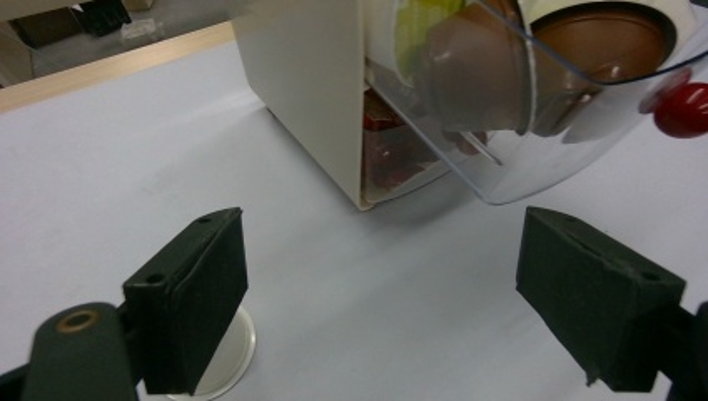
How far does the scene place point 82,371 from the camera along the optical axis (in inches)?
1.98

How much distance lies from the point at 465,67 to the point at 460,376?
0.15 meters

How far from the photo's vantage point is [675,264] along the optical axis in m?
0.21

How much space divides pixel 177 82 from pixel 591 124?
0.35 metres

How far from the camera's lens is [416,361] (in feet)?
0.60

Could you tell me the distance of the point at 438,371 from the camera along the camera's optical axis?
0.18 m

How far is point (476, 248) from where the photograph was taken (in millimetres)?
225

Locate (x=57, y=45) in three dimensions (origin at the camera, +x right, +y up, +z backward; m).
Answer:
(-1.447, 0.756, -1.755)

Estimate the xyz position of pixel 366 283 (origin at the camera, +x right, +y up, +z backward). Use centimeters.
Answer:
(0.7, -4.8, -21.2)

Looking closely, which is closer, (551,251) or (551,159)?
(551,251)

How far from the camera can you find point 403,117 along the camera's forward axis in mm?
146

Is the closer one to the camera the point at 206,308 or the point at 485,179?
the point at 206,308

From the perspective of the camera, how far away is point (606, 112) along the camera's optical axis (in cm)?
9.7

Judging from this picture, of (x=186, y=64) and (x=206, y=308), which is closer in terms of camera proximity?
(x=206, y=308)

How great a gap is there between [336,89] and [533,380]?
17.2 centimetres

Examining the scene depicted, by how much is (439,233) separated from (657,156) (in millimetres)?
185

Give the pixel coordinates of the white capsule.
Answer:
[219,360]

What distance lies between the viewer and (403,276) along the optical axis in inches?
8.43
